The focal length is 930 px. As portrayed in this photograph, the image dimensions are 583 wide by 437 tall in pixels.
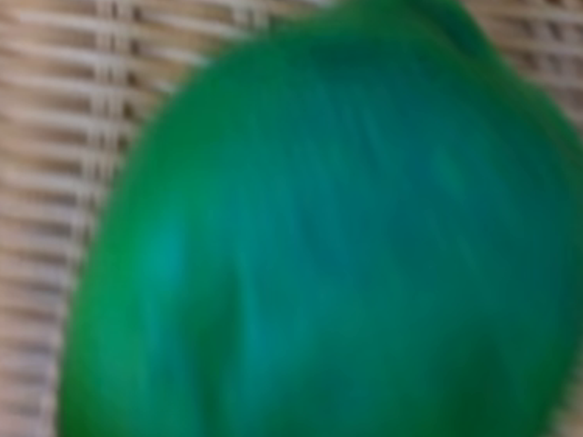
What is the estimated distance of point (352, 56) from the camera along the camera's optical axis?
11.2 centimetres

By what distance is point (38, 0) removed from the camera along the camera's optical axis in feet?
0.532

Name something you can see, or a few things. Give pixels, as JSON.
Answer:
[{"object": "green fruit", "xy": [335, 277]}]

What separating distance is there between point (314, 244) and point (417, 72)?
0.025 meters

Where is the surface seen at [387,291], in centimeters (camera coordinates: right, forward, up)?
(1.1, 10.7, -0.8)

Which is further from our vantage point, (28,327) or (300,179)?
(28,327)

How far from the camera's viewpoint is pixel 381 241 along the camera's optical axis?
0.349 feet

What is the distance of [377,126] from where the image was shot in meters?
0.108

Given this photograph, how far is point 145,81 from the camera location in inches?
6.47

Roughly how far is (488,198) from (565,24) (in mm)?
63

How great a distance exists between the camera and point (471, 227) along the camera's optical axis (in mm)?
108

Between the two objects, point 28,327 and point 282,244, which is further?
point 28,327

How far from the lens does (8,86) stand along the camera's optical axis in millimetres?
165

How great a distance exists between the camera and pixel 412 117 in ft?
0.358

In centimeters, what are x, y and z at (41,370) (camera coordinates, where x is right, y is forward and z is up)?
(-4.5, 17.2, -2.7)

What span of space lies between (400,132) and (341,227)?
13 millimetres
